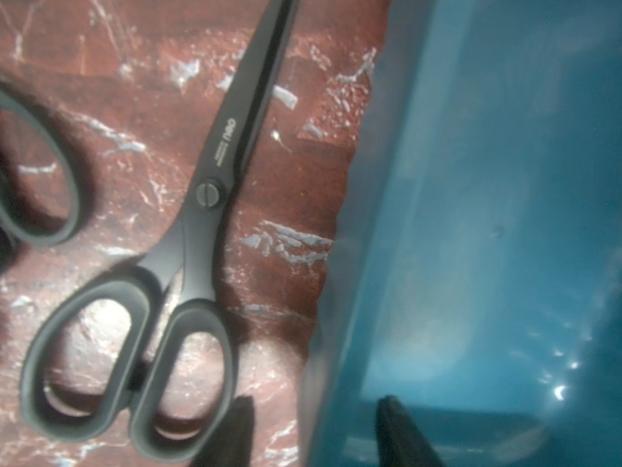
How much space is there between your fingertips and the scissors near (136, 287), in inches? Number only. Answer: 2.9
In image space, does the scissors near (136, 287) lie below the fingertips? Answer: no
